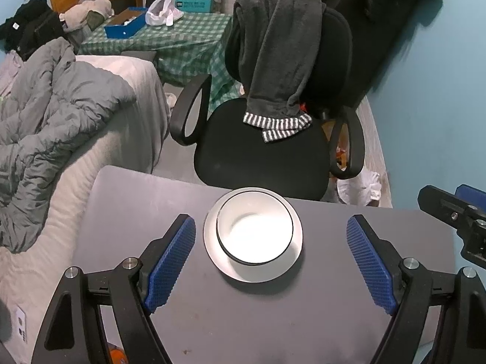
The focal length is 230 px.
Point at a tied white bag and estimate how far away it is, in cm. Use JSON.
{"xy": [163, 12], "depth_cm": 121.8}
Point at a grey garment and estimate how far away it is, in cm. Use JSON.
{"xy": [280, 21], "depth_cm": 63.4}
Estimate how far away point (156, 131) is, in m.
1.108
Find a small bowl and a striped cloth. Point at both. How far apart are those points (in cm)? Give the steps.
Small bowl: pixel (253, 223), depth: about 31.0 cm
Striped cloth: pixel (276, 128), depth: about 80.8 cm
Difference across the image: about 19.6 cm
Depth difference = 80.8 - 31.0 = 49.8 cm
Straight-line distance = sqrt(difference across the image^2 + depth difference^2) = sqrt(19.6^2 + 49.8^2) = 53.5 cm
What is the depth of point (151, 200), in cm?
40.1
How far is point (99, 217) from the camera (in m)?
0.352
